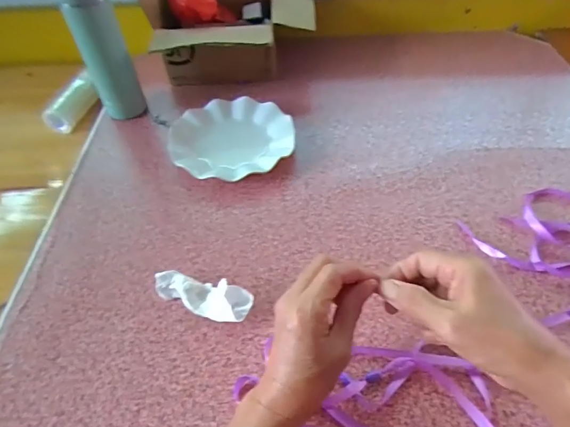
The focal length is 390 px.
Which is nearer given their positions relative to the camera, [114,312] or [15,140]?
[114,312]

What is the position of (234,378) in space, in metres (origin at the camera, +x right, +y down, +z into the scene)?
(-0.049, 0.160, 0.380)

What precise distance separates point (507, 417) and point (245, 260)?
299 mm

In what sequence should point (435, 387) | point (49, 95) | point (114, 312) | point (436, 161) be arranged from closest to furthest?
point (435, 387) → point (114, 312) → point (436, 161) → point (49, 95)

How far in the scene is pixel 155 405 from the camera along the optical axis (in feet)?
1.204

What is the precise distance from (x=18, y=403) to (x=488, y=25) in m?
0.960

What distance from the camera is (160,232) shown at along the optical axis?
0.491 metres

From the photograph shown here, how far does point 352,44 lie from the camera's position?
808 millimetres

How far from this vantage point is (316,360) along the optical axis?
0.963ft

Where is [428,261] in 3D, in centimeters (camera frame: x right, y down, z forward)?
(11.4, 3.8, 31.1)

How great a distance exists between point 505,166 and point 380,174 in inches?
7.09

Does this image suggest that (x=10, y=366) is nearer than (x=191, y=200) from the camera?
Yes

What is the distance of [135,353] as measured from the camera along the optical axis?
15.59 inches

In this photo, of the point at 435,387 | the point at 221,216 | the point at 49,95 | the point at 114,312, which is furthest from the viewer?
the point at 49,95

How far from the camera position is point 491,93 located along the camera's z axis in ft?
2.187

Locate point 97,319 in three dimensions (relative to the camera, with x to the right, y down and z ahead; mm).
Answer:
(-201, 113, 420)

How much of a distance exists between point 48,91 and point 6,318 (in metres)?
0.473

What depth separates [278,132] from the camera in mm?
594

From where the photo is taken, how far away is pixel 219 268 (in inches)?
18.10

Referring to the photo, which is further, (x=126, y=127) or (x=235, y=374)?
(x=126, y=127)

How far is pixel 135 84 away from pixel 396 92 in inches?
16.83

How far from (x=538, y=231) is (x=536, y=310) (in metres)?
0.101

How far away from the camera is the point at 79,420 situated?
35.9cm
